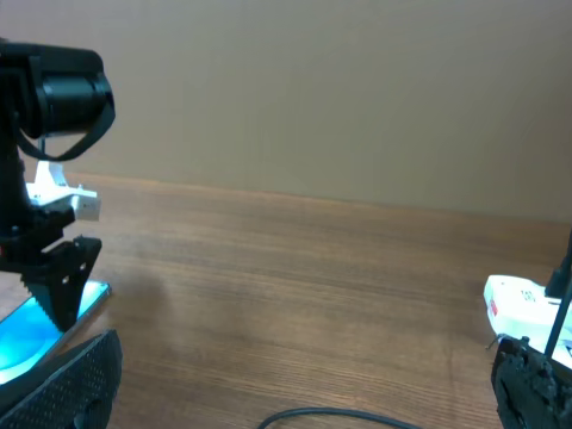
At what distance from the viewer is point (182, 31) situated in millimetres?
579

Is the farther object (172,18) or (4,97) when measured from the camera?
(172,18)

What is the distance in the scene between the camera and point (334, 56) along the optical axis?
0.54 m

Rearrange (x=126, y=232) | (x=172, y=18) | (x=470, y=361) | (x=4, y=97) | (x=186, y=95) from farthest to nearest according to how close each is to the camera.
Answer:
1. (x=186, y=95)
2. (x=172, y=18)
3. (x=126, y=232)
4. (x=470, y=361)
5. (x=4, y=97)

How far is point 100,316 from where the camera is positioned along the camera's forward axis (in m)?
0.38

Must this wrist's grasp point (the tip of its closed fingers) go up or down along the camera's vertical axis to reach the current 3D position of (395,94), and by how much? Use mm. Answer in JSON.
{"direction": "up", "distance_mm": 207}

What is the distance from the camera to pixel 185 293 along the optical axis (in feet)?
1.35

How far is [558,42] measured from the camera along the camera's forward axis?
47.1cm

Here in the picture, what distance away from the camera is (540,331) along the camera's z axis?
0.984ft

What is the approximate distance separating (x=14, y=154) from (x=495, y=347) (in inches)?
16.65

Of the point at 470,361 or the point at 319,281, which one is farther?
the point at 319,281

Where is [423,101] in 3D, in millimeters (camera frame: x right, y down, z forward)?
(198, -162, 542)

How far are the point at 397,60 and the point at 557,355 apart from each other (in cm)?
40.5

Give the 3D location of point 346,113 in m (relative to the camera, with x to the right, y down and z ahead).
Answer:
(0.091, -0.151, 0.575)

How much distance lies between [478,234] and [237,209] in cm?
35.9

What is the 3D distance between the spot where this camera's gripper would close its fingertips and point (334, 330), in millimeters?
284

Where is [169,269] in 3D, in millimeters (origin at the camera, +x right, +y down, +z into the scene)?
(-133, 64, 454)

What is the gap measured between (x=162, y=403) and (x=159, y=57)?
504 mm

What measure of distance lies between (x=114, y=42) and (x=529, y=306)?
2.147ft

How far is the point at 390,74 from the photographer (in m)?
0.54

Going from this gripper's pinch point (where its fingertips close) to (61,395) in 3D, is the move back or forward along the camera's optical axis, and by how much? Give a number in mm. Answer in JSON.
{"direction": "back", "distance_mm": 20}

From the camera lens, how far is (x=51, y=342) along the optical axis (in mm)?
338

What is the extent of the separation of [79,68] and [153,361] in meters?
0.24

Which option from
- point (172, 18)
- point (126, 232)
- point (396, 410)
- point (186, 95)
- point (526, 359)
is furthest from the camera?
point (186, 95)

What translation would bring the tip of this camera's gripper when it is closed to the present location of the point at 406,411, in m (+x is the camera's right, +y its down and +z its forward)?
(0.086, 0.115, 0.191)

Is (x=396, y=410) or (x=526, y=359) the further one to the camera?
(x=396, y=410)

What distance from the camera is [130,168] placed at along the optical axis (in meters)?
0.71
